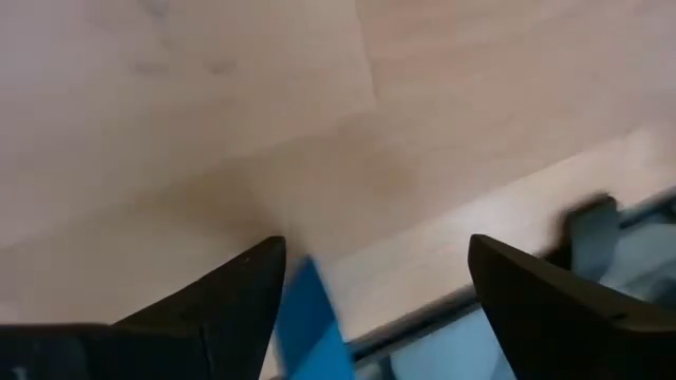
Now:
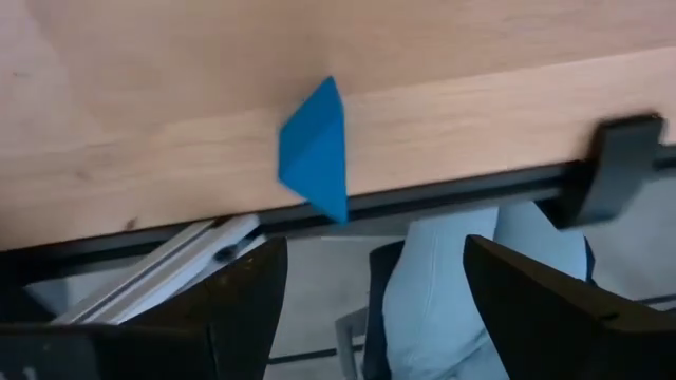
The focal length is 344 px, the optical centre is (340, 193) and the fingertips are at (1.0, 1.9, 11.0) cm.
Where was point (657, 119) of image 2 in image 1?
[612, 199]
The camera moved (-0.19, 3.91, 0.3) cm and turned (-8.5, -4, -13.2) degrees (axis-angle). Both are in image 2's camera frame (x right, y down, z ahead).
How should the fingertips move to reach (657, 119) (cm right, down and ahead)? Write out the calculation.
Same point in image 1: (612, 199)
Lens distortion: small
With the camera's turn undone = (612, 199) rotated by (8.5, 4, 13.2) degrees = (648, 216)
Shift in y = 216 - 119 = 97 px
Pixels from centre = 216 - 193 = 23 px
Depth = (focal length × move down - pixels from centre × move ahead) / shift = (344 × 3.91 - 23 × 0.3) / 97 = (1345.04 - 6.9) / 97 = 1338.14 / 97 = 13.8 cm
Right of the camera ≈ 12.9 cm
Down from the camera ≈ -3.0 cm
From the fingertips = (right, down, depth) - fingertips = (12.9, -3.0, 13.8) - (1.0, 1.9, 11.0) = (11.9, -4.9, 2.8) cm
If I closed now, would that point be between the fingertips? no
